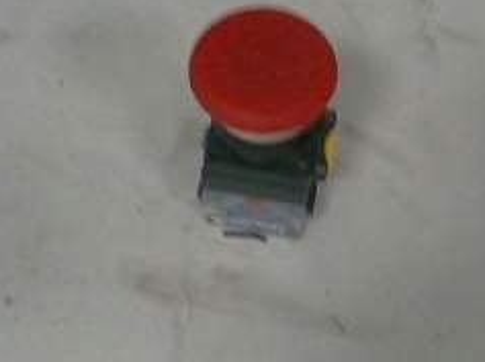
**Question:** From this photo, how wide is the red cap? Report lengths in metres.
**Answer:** 0.037 m.

